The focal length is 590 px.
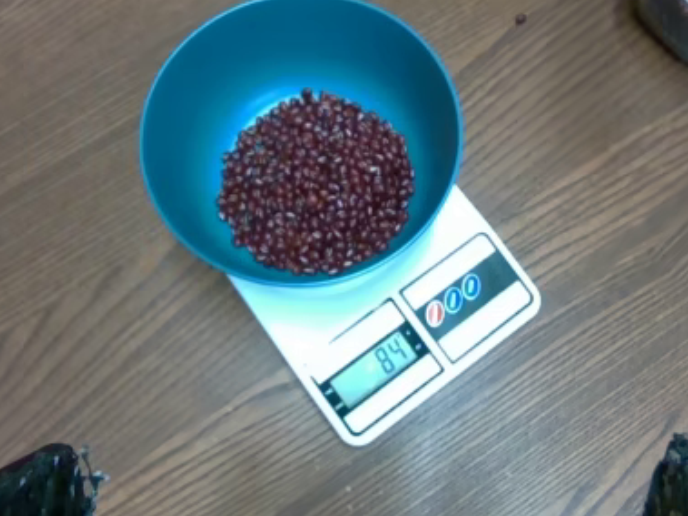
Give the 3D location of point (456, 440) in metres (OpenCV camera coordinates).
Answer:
(0.070, 0.112, 0.357)

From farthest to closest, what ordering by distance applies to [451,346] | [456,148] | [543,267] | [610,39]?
[610,39] → [543,267] → [451,346] → [456,148]

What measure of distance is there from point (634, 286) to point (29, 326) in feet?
1.30

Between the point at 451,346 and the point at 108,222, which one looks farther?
the point at 108,222

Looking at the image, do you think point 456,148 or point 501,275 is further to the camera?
point 501,275

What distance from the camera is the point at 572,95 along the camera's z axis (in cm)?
42.0

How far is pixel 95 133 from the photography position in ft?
1.40

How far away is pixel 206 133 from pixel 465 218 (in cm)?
16.8

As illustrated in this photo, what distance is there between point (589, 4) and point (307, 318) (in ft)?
1.05

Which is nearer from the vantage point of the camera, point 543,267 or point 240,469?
point 240,469

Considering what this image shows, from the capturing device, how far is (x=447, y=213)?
1.228ft

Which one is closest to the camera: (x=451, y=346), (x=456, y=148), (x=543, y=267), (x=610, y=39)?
(x=456, y=148)

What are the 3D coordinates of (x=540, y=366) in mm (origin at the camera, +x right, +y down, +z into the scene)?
(125, 69, 367)

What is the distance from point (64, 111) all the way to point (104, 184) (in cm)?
6.7

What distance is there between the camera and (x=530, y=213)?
39.6 cm

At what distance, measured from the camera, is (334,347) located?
0.36 metres

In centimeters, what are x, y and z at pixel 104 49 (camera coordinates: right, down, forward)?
(-17.6, -15.3, 44.6)

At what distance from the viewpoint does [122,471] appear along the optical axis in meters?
0.36

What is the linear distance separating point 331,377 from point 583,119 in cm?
25.4

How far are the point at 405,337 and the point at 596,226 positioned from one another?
154mm

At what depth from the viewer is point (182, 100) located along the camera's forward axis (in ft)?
1.10

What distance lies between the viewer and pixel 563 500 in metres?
0.34

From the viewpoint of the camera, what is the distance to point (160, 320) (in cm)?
38.6
